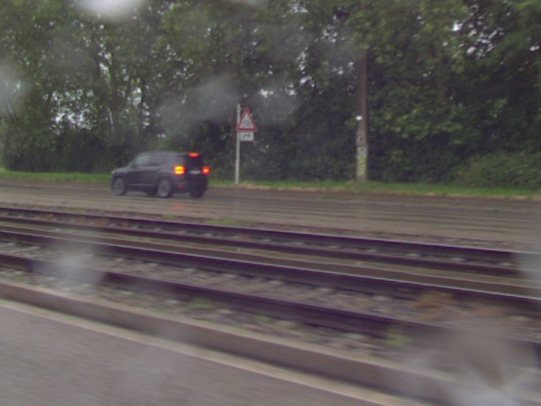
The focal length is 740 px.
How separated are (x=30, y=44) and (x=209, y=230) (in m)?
31.4

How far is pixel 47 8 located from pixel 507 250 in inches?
1344

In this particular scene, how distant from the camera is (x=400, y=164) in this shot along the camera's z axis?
29430 millimetres

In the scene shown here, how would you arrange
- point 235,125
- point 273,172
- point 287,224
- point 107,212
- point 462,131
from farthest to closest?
point 235,125 → point 273,172 → point 462,131 → point 107,212 → point 287,224

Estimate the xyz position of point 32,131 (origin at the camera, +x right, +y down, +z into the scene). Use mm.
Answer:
(-14844, -4307, 45560)

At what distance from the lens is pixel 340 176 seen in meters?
32.4

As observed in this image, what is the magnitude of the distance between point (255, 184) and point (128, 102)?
22.8 meters

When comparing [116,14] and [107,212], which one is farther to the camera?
[116,14]

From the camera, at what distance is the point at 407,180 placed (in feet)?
90.3

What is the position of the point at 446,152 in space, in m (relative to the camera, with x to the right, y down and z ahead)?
(6.61, -1.85, 28.04)

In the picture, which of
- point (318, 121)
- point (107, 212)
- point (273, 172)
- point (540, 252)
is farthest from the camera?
point (273, 172)

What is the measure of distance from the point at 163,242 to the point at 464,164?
19399 millimetres

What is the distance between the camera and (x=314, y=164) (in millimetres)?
33528

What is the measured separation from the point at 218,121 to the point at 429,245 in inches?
1171

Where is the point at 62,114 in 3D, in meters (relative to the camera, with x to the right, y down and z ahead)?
(-14.36, -5.99, 50.49)

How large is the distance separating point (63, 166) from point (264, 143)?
63.1ft

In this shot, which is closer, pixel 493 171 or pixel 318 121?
pixel 493 171

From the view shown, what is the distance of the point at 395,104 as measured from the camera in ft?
95.4

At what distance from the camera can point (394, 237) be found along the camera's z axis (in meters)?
10.8

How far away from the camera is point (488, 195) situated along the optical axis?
24.6 m

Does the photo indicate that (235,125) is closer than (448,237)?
No

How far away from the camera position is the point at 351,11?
99.1ft

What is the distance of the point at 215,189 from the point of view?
2675cm
